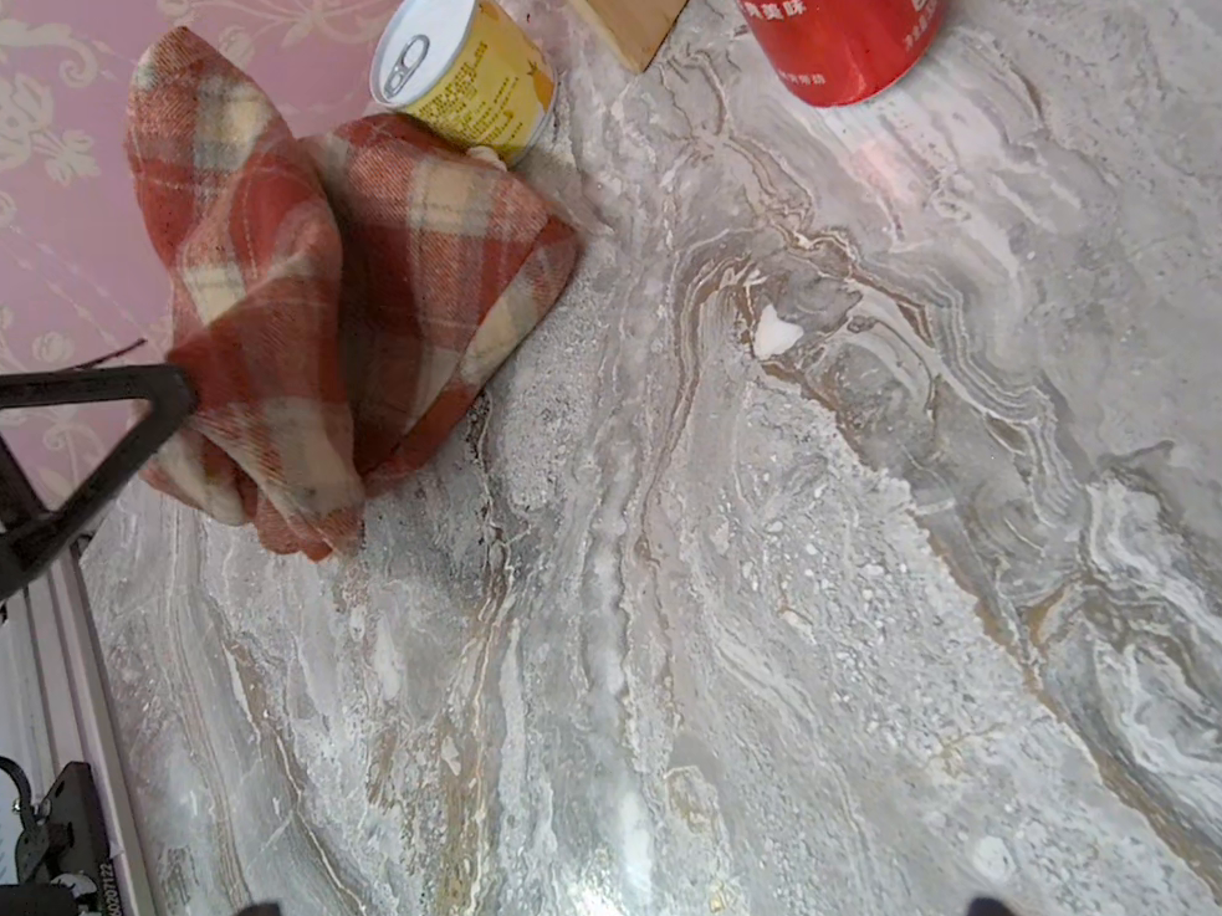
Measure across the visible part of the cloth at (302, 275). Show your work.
True size ≈ 19.6 cm
Edges: (189, 502), (383, 114)
Size in pixels = sqrt((383 - 189)^2 + (502 - 114)^2) = 434 px
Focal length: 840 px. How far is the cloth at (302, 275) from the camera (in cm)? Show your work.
Distance from the camera = focal length * true size / size in pixels = 840 * 19.6 / 434 = 37.9 cm
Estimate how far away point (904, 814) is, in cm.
24.4
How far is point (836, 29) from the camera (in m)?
0.29
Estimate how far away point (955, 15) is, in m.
0.32
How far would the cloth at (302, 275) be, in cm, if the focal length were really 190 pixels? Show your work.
Distance from the camera = focal length * true size / size in pixels = 190 * 19.6 / 434 = 8.6 cm
